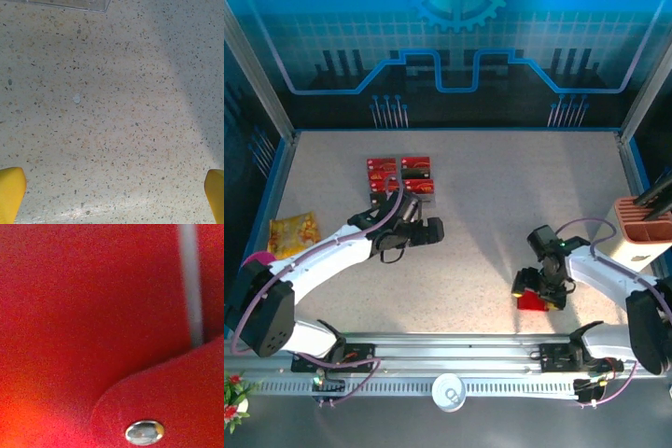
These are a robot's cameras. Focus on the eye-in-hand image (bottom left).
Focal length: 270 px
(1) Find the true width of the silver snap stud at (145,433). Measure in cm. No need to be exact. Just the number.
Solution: 1
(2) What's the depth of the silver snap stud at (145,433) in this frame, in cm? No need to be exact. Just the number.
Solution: 8
